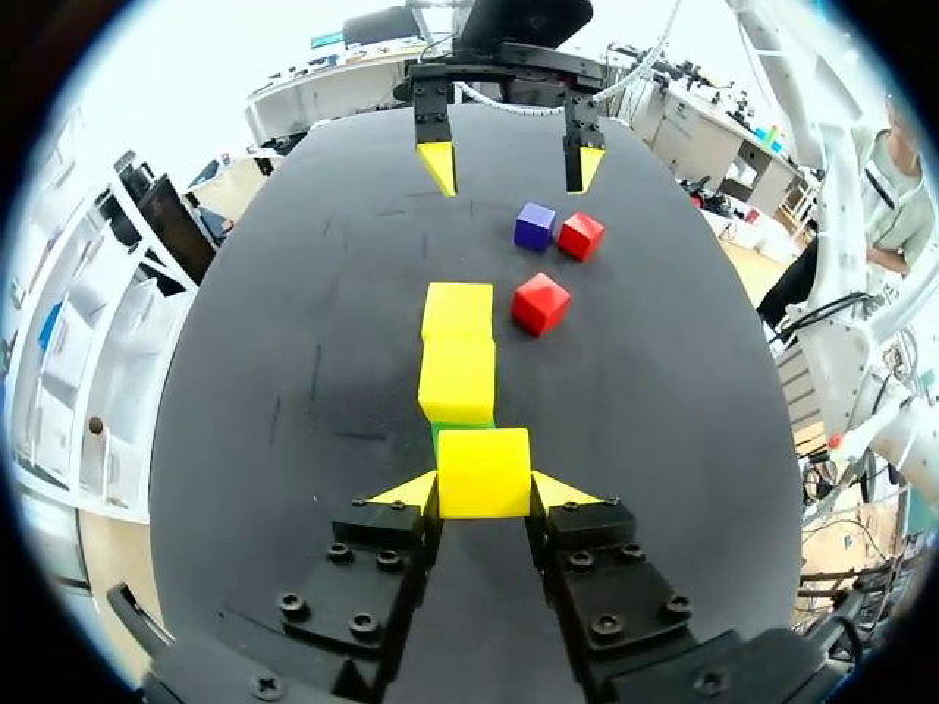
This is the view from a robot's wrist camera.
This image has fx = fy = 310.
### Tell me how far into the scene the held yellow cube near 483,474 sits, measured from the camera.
about 9.9 cm

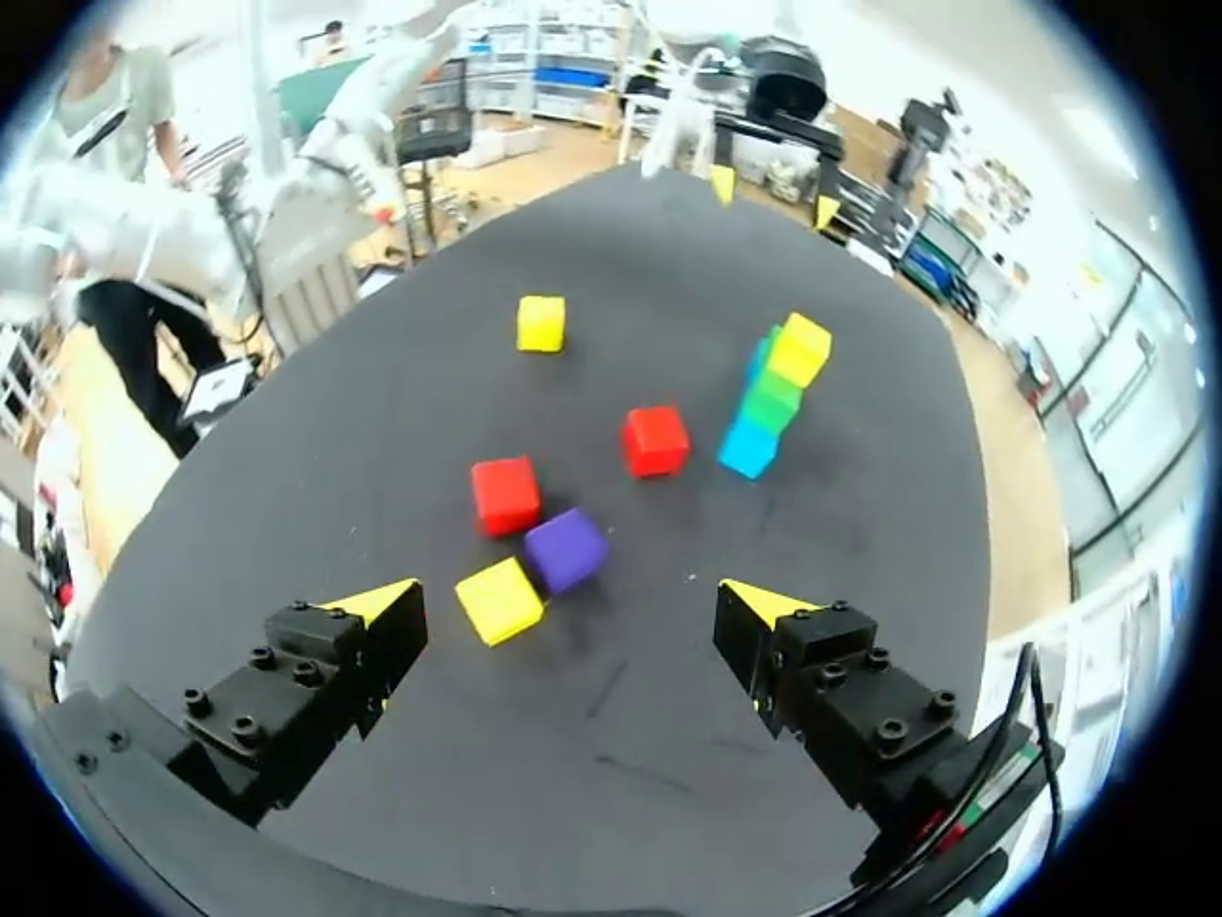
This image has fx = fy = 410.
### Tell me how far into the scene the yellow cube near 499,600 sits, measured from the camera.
about 17.1 cm

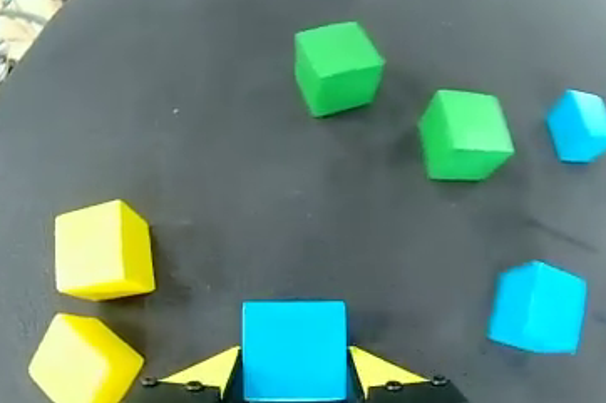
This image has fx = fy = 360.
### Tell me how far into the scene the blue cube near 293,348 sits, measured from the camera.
about 9.9 cm

